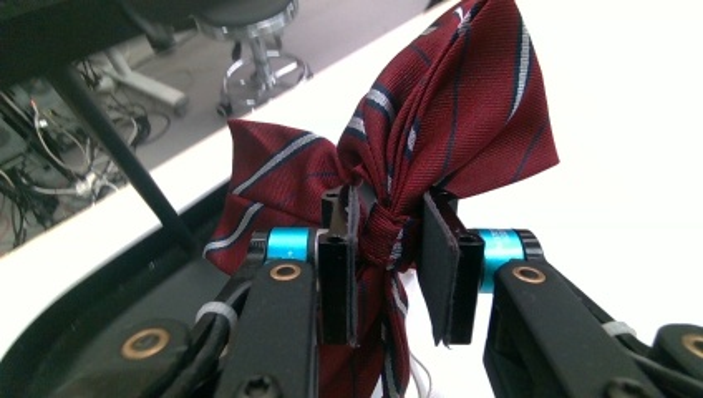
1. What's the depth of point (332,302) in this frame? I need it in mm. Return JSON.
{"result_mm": 79}
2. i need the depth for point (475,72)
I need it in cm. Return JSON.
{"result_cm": 9.5}
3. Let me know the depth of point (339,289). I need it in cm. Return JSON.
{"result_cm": 7.8}
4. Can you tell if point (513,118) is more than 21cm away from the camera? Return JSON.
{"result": false}
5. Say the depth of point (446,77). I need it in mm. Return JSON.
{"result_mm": 94}
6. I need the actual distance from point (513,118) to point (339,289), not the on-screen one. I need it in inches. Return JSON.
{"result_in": 2.6}
